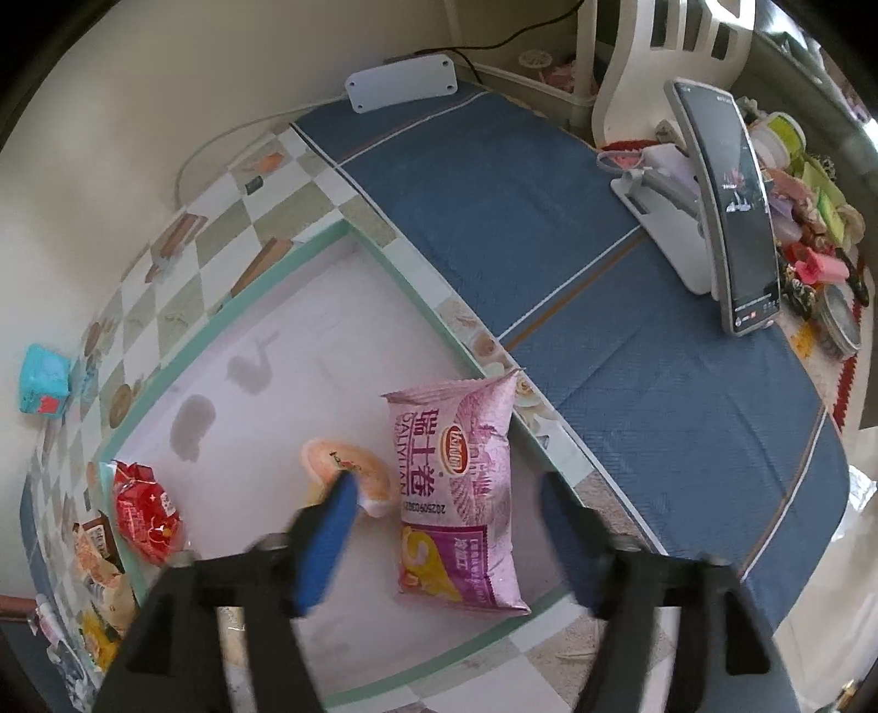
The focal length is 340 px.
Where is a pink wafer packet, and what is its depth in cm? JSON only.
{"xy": [459, 494], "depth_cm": 11.8}
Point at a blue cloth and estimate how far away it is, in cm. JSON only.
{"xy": [631, 329], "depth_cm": 17.4}
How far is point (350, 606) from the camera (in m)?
0.149
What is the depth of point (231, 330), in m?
0.194
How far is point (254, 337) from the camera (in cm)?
20.3
